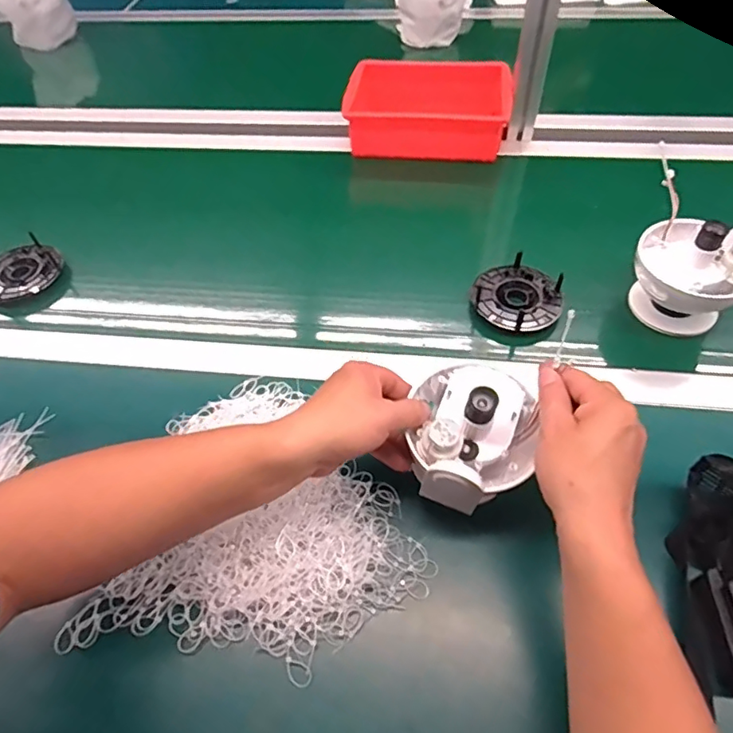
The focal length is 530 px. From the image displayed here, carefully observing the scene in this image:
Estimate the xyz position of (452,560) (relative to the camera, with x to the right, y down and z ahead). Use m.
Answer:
(0.072, 0.163, 0.444)

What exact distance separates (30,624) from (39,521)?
0.165 m

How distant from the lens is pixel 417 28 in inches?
39.89

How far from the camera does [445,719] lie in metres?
0.387

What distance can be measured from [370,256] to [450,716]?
76.0 centimetres

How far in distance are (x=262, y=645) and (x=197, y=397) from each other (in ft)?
0.838

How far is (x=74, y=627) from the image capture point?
16.71 inches

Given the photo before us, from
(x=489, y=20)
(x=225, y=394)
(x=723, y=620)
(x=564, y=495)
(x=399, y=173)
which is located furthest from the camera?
(x=489, y=20)

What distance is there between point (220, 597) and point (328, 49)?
1.171 meters

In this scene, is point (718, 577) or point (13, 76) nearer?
point (718, 577)

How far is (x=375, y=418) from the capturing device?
0.393 meters

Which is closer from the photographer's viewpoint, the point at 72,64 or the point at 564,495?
the point at 564,495

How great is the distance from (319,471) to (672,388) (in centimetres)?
39.1

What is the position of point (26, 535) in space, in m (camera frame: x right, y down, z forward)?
(-0.207, 0.103, 0.322)

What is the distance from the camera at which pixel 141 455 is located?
1.179 feet

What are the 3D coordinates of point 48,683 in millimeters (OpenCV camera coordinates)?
(-241, 240, 400)

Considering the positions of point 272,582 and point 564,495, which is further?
point 272,582

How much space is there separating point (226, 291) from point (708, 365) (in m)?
0.792

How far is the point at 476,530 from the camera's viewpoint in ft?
1.504

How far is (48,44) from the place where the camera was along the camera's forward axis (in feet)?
3.656

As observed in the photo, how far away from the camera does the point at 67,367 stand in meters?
0.588

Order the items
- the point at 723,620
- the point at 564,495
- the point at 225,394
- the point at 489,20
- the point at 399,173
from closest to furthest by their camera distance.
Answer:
the point at 564,495
the point at 723,620
the point at 225,394
the point at 399,173
the point at 489,20

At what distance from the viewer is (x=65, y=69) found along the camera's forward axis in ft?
3.855
